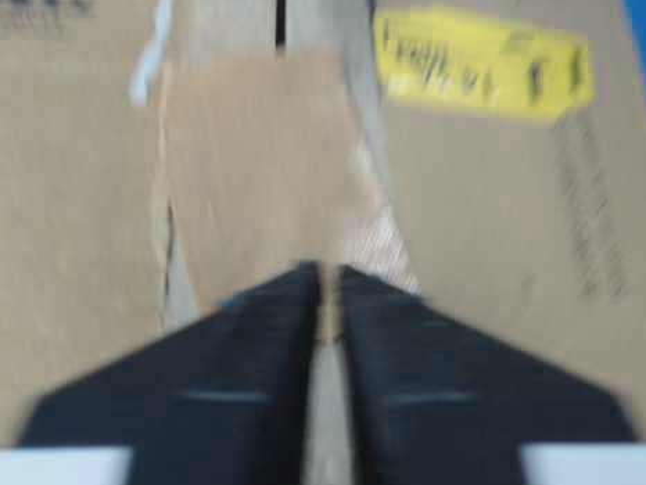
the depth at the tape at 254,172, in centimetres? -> The tape at 254,172 sits about 21.4 centimetres away.
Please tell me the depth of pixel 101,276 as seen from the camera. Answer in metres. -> Pixel 101,276 sits about 0.197 metres away.
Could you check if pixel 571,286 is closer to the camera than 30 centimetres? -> Yes
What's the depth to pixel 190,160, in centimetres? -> It's about 21.5 centimetres away.
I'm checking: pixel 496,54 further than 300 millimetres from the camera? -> No
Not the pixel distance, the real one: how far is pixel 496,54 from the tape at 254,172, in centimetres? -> About 8.0 centimetres.
